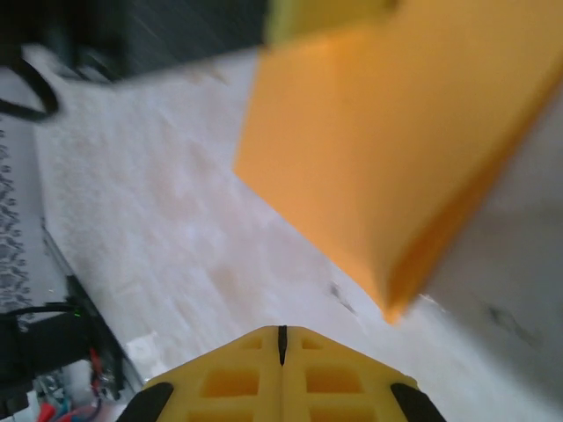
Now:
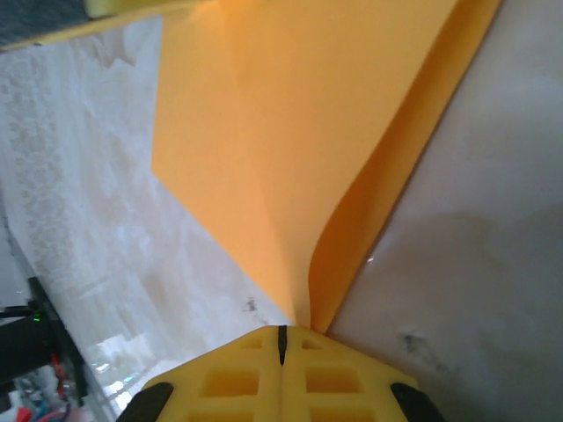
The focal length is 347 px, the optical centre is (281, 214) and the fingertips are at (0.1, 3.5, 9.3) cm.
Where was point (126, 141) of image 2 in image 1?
[207, 148]
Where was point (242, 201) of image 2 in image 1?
[334, 201]
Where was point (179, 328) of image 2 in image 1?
[248, 315]
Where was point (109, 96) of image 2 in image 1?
[193, 108]
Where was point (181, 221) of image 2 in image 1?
[264, 217]
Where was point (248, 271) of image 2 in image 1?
[335, 261]
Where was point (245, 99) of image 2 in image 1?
[346, 116]
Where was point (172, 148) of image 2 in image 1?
[261, 154]
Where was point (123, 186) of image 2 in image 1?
[198, 188]
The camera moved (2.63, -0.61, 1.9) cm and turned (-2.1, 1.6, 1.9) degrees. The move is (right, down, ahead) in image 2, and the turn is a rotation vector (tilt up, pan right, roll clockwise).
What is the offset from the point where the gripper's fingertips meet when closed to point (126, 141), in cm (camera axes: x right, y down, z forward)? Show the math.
Match in image 1: (207, 148)
Lens distortion: small
Corrected for the turn = (207, 148) rotated by (2.1, -1.6, -1.9) degrees = (194, 137)
Disparity in x = 194 − 126 = 68 px
Pixels from centre = 194 − 281 = -87 px
Depth = (focal length × move right − pixels from centre × move ahead) / disparity = (347 × 2.63 − (-87) × 1.9) / 68 = (912.61 − (-165.3)) / 68 = 1077.91 / 68 = 15.9 cm
Right of the camera = (x − centre x) × depth / focal length = (126 − 281) × 15.9 / 347 = -7.1 cm
Down from the camera = (y − centre y) × depth / focal length = (141 − 214) × 15.9 / 347 = -3.3 cm
Offset = (right, down, depth) − fingertips = (-7.1, -3.3, 15.9) − (0.1, 3.5, 9.3) = (-7.2, -6.8, 6.6) cm
Between the fingers? no
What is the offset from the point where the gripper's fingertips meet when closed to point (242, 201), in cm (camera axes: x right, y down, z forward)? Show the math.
Match in image 1: (334, 201)
Lens distortion: small
Corrected for the turn = (334, 201) rotated by (2.1, -1.6, -1.9) degrees = (324, 187)
Disparity in x = 324 − 242 = 82 px
Pixels from centre = 324 − 281 = 43 px
Depth = (focal length × move right − pixels from centre × move ahead) / disparity = (347 × 2.63 − 43 × 1.9) / 82 = (912.61 − 81.7) / 82 = 830.91 / 82 = 10.1 cm
Right of the camera = (x − centre x) × depth / focal length = (242 − 281) × 10.1 / 347 = -1.1 cm
Down from the camera = (y − centre y) × depth / focal length = (201 − 214) × 10.1 / 347 = -0.4 cm
Offset = (right, down, depth) − fingertips = (-1.1, -0.4, 10.1) − (0.1, 3.5, 9.3) = (-1.2, -3.9, 0.8) cm
Between the fingers? no
